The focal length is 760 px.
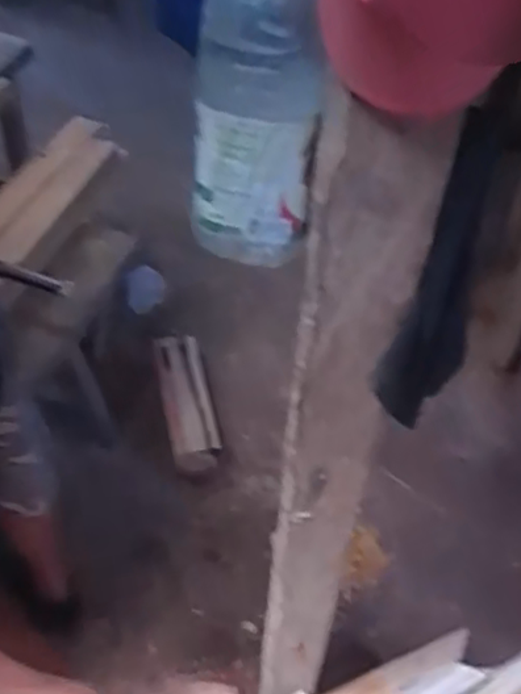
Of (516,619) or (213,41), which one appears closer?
(213,41)

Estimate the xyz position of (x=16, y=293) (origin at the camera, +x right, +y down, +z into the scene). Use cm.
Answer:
(-50.8, -11.2, 160.6)

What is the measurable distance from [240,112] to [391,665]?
3.727 ft

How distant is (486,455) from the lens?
6.116 ft

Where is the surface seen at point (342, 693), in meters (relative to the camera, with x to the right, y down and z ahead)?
(0.140, 0.586, 1.287)

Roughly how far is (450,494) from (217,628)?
0.65 meters

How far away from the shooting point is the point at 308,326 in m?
0.64

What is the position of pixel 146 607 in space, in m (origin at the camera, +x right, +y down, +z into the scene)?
(-0.236, 0.544, 1.607)

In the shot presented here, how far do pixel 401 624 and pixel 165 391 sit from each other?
0.71 m

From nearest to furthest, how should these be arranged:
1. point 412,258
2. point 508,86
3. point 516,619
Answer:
point 508,86 → point 412,258 → point 516,619

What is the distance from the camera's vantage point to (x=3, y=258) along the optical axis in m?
1.56

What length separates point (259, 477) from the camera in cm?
186.5

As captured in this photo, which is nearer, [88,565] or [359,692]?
[359,692]

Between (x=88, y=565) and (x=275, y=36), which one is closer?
(x=275, y=36)

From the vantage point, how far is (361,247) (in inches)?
22.09

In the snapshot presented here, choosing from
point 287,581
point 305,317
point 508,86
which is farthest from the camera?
point 287,581

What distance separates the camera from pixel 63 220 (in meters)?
1.78

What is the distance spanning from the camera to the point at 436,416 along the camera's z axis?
6.262 feet

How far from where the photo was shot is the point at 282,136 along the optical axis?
0.52 metres

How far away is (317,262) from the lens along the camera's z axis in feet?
1.94

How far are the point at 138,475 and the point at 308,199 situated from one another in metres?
1.37

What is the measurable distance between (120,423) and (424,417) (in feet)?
2.52

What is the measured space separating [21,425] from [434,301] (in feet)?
2.22
